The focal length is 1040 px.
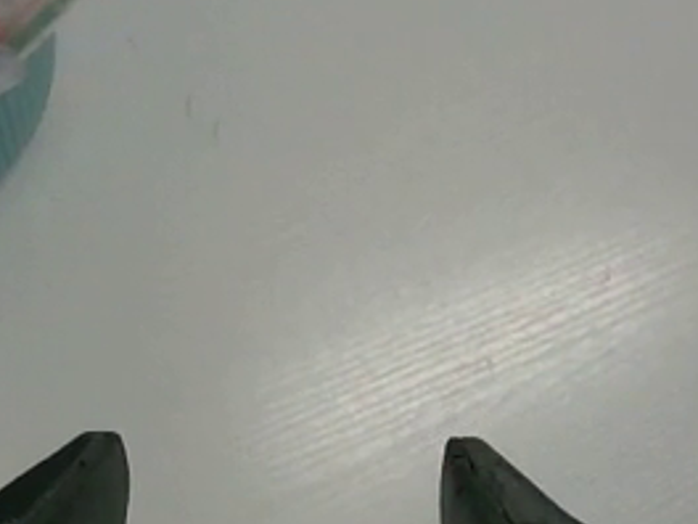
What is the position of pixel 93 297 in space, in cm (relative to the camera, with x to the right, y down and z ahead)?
(-10.8, 1.5, 43.5)

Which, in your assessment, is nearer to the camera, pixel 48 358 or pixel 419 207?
pixel 48 358

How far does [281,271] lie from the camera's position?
0.45 meters

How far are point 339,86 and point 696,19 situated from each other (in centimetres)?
18.8

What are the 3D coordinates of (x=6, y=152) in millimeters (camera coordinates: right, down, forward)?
(-134, -43, 405)

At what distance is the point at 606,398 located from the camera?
468 millimetres

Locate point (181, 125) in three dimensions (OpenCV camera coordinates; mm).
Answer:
(-75, -60, 462)

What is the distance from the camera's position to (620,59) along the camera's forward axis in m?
0.52

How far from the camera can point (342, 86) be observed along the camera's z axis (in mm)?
482

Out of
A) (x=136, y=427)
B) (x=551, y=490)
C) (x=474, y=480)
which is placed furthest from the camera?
(x=551, y=490)

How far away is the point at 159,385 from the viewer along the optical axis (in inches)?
16.94

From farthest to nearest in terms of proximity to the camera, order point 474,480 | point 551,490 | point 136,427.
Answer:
point 551,490 → point 136,427 → point 474,480

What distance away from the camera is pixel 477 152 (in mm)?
487

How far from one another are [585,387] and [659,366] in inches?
1.50

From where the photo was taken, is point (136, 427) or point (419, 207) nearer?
point (136, 427)

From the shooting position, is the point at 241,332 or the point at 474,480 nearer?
the point at 474,480

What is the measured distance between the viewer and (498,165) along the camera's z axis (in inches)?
19.19

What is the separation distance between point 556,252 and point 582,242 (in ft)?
0.05

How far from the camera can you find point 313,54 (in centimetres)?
48.4

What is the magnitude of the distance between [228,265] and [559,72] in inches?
7.37

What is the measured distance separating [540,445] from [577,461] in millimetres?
18

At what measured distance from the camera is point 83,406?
0.42m

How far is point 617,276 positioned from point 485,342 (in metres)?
0.07
